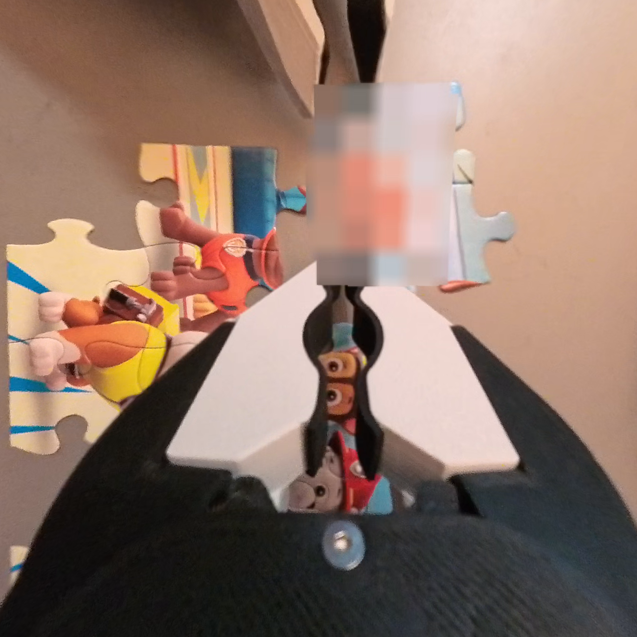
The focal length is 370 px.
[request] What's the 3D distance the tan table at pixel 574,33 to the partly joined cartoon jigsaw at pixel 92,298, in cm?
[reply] 24.0 cm
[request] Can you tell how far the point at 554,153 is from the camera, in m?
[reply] 0.152 m
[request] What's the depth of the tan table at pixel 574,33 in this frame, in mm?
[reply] 144 mm
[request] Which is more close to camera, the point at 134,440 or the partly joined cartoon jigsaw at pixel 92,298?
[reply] the point at 134,440
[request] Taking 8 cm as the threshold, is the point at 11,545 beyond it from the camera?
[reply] yes
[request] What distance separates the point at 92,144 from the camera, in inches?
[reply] 6.4 in
